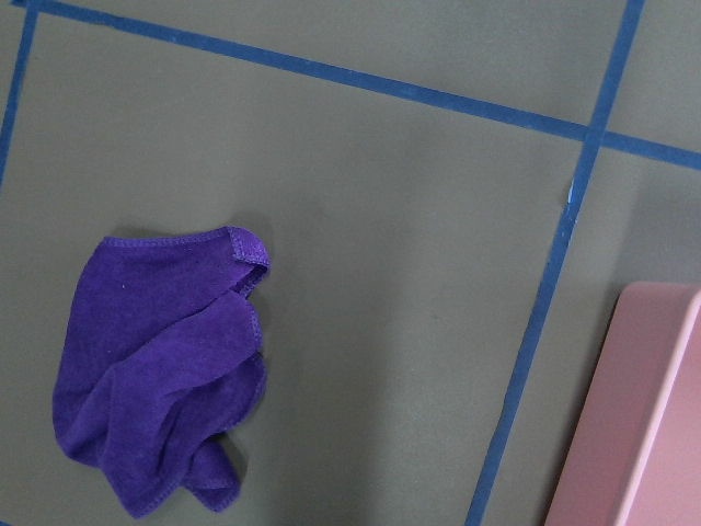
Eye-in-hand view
The camera is separated from pixel (x=47, y=112) by 37 cm.
The photo places pixel (x=164, y=284) at a depth of 35 cm.
The segment joining pixel (x=88, y=192) and pixel (x=240, y=413) has a length of 19 cm.
